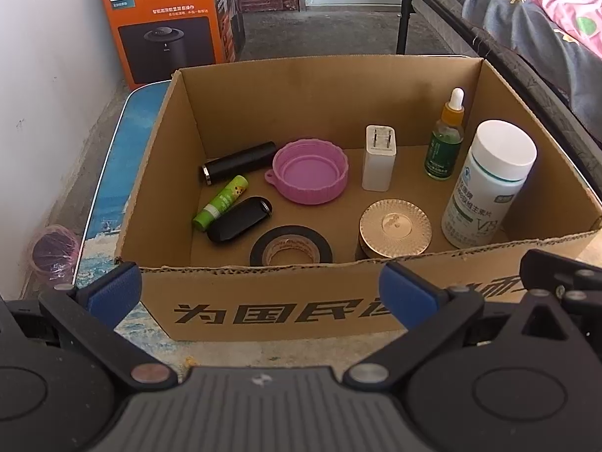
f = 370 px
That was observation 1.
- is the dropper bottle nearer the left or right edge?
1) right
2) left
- 1
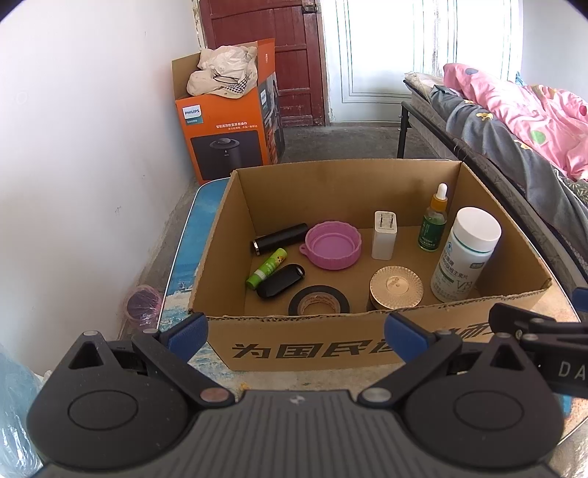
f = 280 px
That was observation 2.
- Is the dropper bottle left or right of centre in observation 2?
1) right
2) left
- 1
